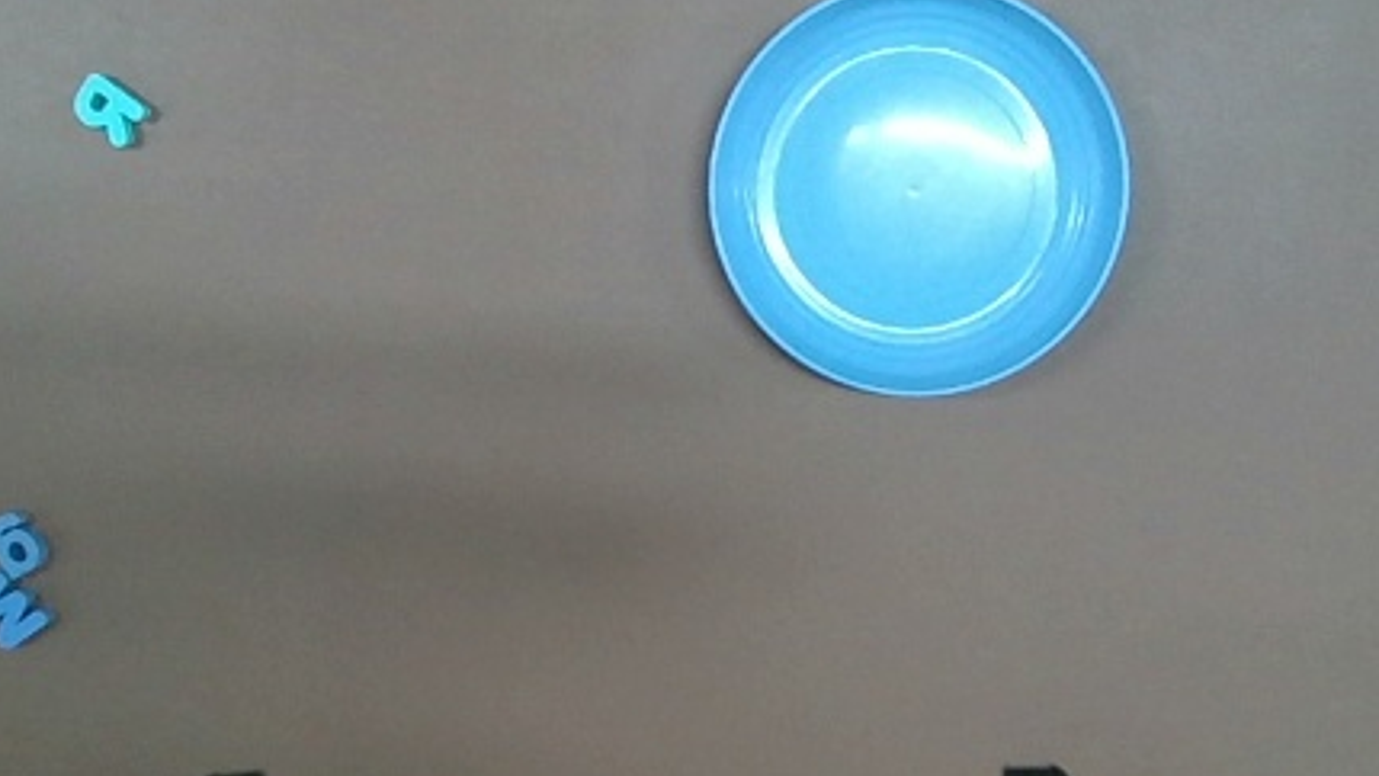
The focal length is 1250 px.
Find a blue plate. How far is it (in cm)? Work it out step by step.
Pixel: (918, 171)
Edges: (710, 187), (1127, 187)
Size in the image = 1127 - 710 = 417 px
Physical size ~ 19.7 cm
Depth = focal length * physical size / size in the image = 1250 * 19.7 / 417 = 59.1 cm
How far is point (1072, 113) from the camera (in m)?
0.589
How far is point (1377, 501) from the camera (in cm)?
61.0
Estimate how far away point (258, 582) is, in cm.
65.5
